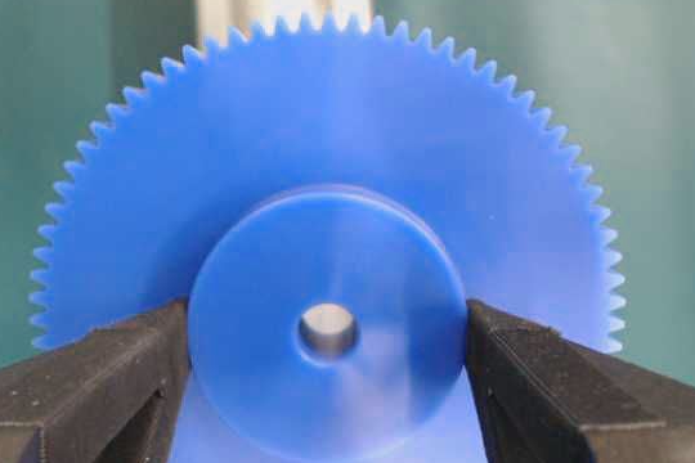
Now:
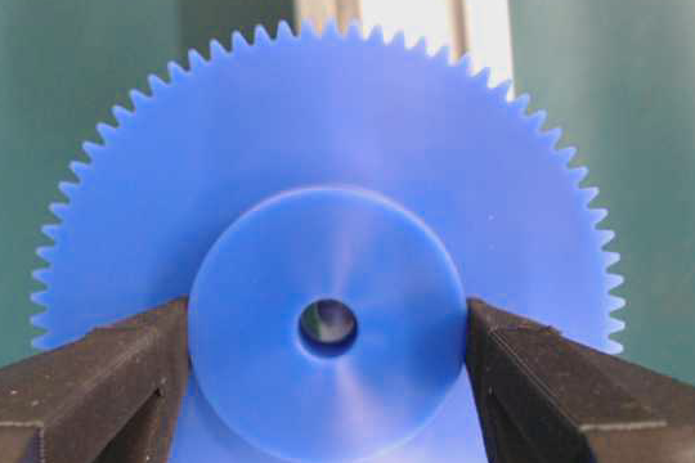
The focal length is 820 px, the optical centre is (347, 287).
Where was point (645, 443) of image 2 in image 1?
on the gripper
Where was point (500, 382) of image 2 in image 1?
on the gripper
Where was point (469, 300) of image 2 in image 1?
moved
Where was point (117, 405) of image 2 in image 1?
on the gripper
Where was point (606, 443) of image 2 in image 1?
on the gripper
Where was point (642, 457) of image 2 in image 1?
on the gripper
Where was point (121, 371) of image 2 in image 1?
on the gripper
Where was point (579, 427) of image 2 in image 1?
on the gripper
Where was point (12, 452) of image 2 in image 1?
on the gripper
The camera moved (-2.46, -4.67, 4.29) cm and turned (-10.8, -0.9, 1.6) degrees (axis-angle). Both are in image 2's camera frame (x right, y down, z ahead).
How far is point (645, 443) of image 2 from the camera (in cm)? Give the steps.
Same point in image 1: it moves with the camera, so can't triangulate
Estimated depth ≈ 9.4 cm
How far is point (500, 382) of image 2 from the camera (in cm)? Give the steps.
Same point in image 1: it moves with the camera, so can't triangulate
Estimated depth ≈ 13.1 cm
